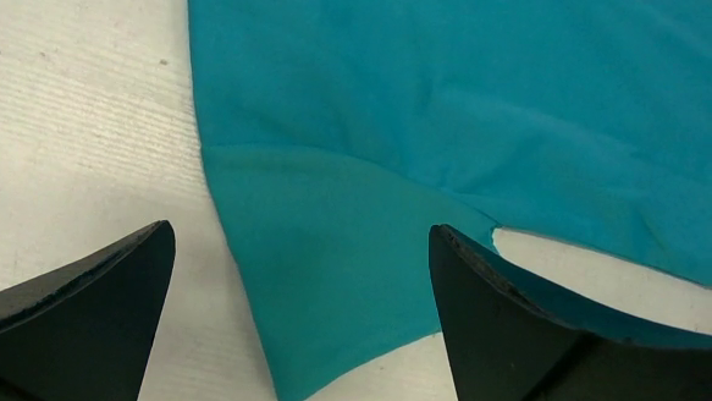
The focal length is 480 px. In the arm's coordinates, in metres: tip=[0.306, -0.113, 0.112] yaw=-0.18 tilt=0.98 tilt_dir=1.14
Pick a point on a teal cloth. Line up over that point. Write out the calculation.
Teal cloth: at (474, 54)
Spot straight below the gripper: (246, 220)
Offset right in the picture ≈ 0.133 m
Offset up in the picture ≈ 0.096 m
Picture right, in the arm's axes = (cos(yaw), sin(yaw)) = (cos(-0.18), sin(-0.18)) = (0.984, -0.179)
Picture up, in the arm's axes = (-sin(yaw), cos(yaw)) = (0.179, 0.984)
Move = offset right × picture right + offset up × picture up = 0.133 × (0.984, -0.179) + 0.096 × (0.179, 0.984) = (0.148, 0.071) m
Target = tip + move = (0.306, -0.113) + (0.148, 0.071) = (0.454, -0.042) m
Length of the move = √(0.148² + 0.071²) = 0.164 m
Lined up before moving (within 0.02 m)? 0.164 ≥ 0.02, so no
